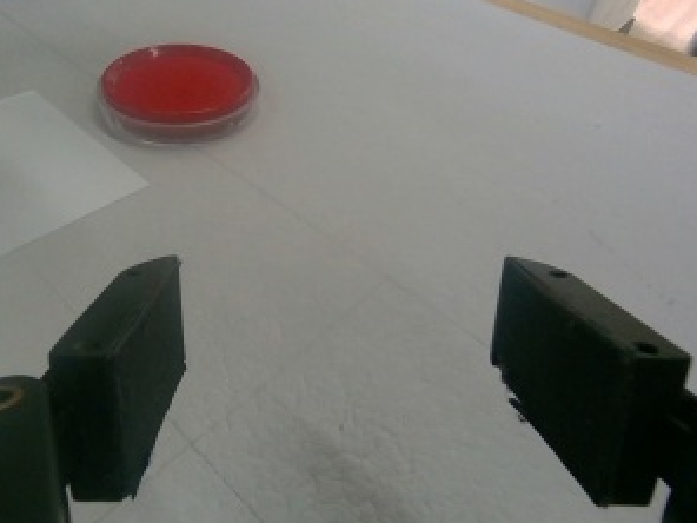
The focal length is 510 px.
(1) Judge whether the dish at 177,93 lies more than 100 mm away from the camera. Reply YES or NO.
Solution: YES
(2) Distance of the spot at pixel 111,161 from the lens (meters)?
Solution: The spot at pixel 111,161 lies at roughly 0.218 m from the camera.
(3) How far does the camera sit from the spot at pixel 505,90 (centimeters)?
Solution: Along the camera's viewing axis, the spot at pixel 505,90 is 31.6 cm out.
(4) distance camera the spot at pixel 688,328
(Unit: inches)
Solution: From where the picture was taken, the spot at pixel 688,328 is about 7.8 in away.
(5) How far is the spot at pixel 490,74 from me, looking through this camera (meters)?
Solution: The spot at pixel 490,74 has a depth from the camera of 0.330 m.
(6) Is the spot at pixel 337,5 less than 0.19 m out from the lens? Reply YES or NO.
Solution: NO
